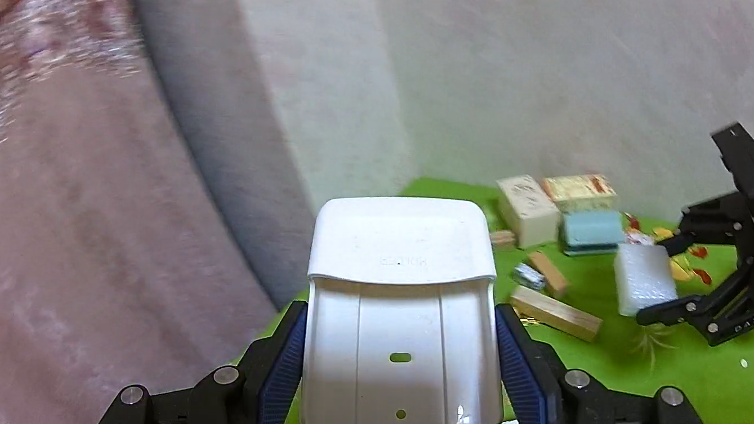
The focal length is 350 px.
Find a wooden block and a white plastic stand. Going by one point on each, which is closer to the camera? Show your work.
Wooden block: at (548, 311), depth ≈ 33.2 cm
White plastic stand: at (401, 334), depth ≈ 10.0 cm
Comparison: 10.0 < 33.2
Closer: white plastic stand
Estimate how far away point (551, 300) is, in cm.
34.4
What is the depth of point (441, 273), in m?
0.106
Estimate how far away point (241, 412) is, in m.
0.065
